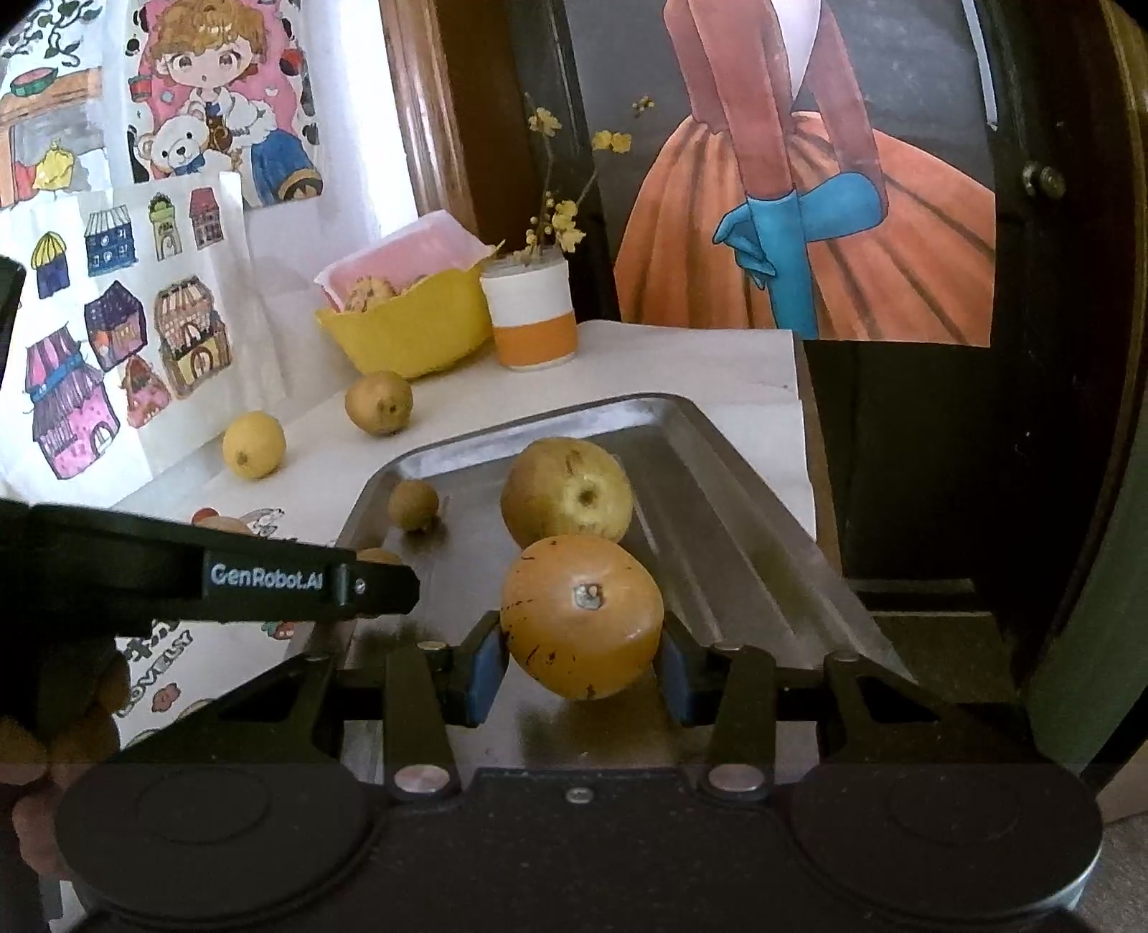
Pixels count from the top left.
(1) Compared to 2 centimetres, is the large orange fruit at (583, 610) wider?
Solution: yes
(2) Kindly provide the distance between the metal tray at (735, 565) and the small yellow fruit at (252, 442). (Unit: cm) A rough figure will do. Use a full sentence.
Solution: Going straight from the metal tray at (735, 565) to the small yellow fruit at (252, 442) covers 36 centimetres.
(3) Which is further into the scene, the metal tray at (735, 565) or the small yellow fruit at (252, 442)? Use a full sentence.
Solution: Between the metal tray at (735, 565) and the small yellow fruit at (252, 442), the greater distance from the camera belongs to the small yellow fruit.
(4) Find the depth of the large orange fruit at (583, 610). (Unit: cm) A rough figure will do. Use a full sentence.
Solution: The distance from the camera to the large orange fruit at (583, 610) comes out to 12 centimetres.
